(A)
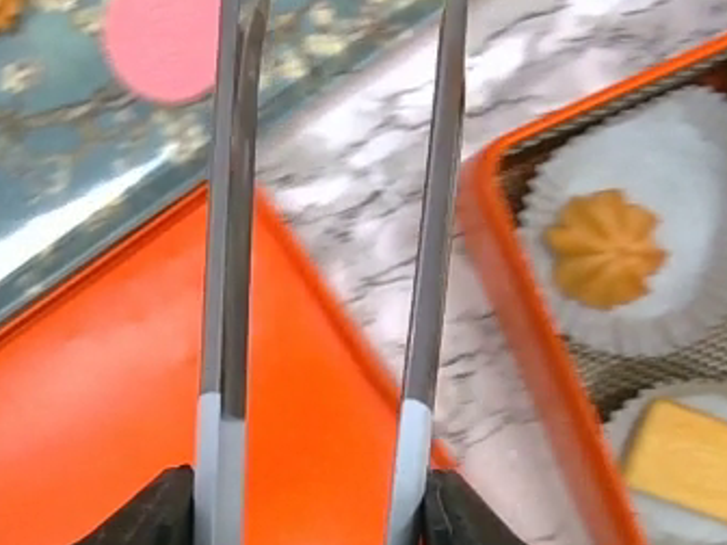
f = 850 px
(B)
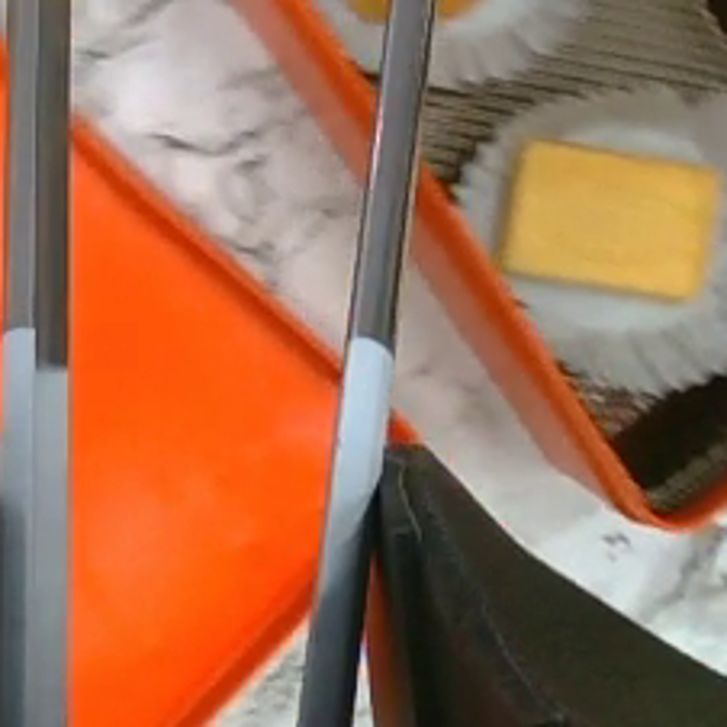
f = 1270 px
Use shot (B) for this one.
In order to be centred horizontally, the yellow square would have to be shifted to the left.
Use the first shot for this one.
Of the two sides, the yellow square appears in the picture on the right.
